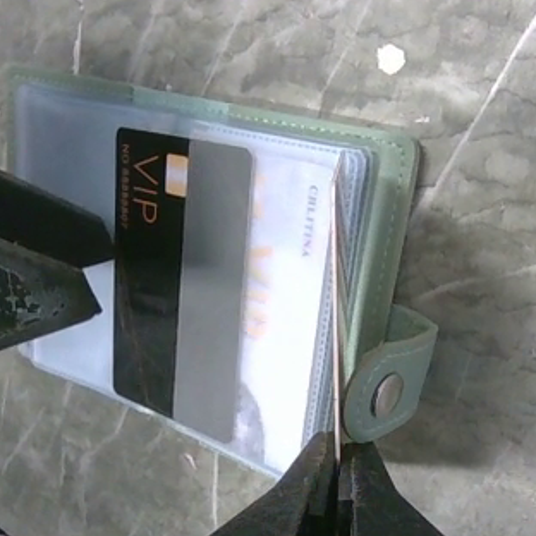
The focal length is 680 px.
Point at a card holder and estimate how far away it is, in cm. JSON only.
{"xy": [69, 122], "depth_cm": 21.1}
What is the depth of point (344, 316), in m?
0.160
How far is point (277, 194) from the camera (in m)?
0.173
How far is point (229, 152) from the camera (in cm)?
17.8
